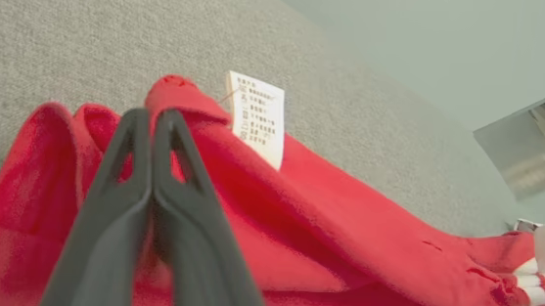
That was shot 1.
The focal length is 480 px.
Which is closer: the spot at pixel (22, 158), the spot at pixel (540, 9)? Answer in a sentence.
Comparing the spot at pixel (22, 158) and the spot at pixel (540, 9), the smaller distance from the camera belongs to the spot at pixel (22, 158).
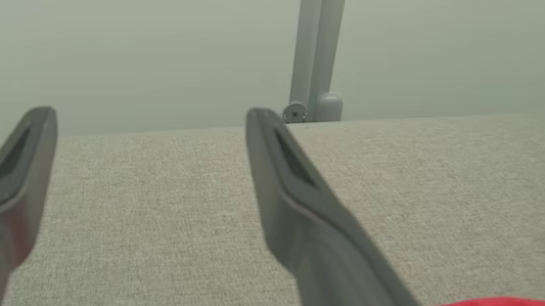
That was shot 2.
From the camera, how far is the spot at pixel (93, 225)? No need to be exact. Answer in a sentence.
From the lens, the spot at pixel (93, 225) is about 286 mm away.
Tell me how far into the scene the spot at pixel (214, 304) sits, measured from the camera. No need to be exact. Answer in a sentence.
From the look of it, the spot at pixel (214, 304) is 252 mm from the camera.
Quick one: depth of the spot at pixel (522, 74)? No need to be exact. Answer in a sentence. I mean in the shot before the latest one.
The image puts the spot at pixel (522, 74) at a depth of 1179 mm.
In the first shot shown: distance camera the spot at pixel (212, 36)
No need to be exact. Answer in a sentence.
In camera coordinates, the spot at pixel (212, 36) has a depth of 276 mm.
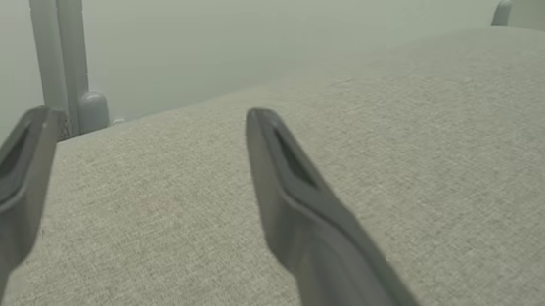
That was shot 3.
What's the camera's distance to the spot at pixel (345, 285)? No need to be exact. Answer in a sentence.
The camera's distance to the spot at pixel (345, 285) comes out to 73 mm.
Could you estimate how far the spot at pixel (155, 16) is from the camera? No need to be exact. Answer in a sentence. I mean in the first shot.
The spot at pixel (155, 16) lies at roughly 239 mm from the camera.
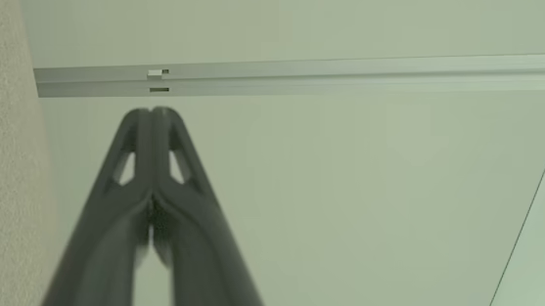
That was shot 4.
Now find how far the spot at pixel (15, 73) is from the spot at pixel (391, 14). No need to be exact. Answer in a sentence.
The direct distance between the spot at pixel (391, 14) and the spot at pixel (15, 73) works out to 637 mm.
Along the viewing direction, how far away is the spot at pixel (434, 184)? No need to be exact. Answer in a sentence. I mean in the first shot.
The spot at pixel (434, 184) is at a depth of 443 mm.
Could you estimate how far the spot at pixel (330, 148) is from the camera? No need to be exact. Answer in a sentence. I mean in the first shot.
The camera sees the spot at pixel (330, 148) at a depth of 318 mm.
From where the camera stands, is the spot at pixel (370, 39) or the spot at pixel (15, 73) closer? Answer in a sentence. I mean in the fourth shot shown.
Comparing how far the spot at pixel (370, 39) and the spot at pixel (15, 73) are from the camera, the nearer is the spot at pixel (15, 73).
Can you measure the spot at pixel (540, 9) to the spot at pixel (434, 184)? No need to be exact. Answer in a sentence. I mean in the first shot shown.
The vector from the spot at pixel (540, 9) to the spot at pixel (434, 184) has a length of 730 mm.
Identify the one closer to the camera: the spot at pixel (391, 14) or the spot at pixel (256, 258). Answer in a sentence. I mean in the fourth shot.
Looking at the spot at pixel (391, 14) and the spot at pixel (256, 258), what sits nearer the lens is the spot at pixel (391, 14).
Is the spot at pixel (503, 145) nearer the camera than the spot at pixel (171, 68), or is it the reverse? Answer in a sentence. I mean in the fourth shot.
Of the spot at pixel (503, 145) and the spot at pixel (171, 68), nearest the camera position is the spot at pixel (171, 68).
